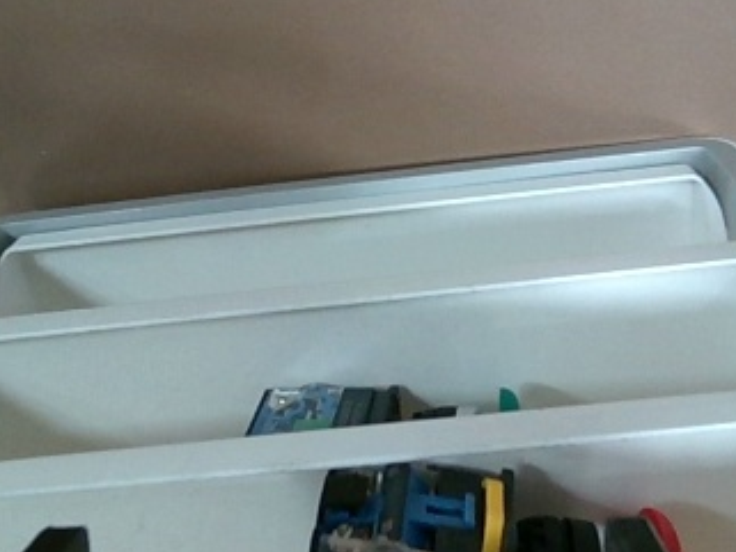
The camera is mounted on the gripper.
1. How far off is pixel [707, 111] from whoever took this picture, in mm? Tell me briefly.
The distance from the camera to pixel [707, 111] is 310 millimetres.
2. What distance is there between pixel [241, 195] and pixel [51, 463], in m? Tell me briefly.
The distance from pixel [241, 195] to pixel [51, 463] is 0.142 metres.
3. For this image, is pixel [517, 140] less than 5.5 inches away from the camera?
no
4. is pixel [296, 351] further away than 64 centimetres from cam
no
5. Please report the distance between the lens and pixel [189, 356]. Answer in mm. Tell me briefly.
In camera coordinates, pixel [189, 356] has a depth of 268 millimetres.
